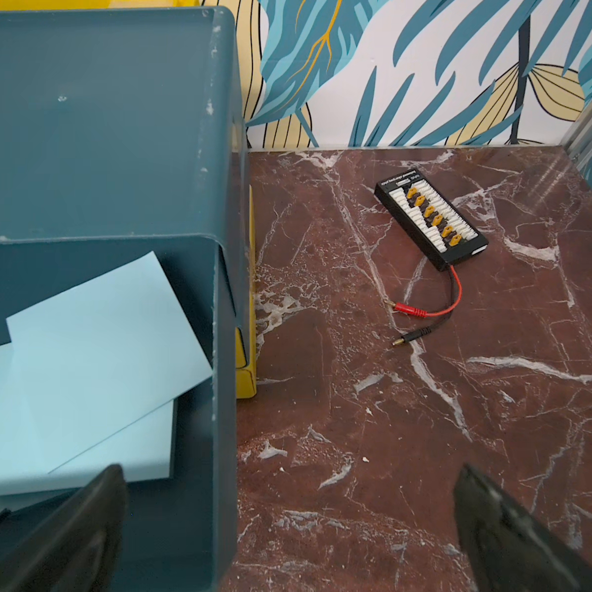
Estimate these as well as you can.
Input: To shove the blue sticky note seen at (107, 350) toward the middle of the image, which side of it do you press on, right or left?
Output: left
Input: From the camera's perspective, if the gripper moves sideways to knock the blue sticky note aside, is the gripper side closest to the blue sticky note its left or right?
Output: left
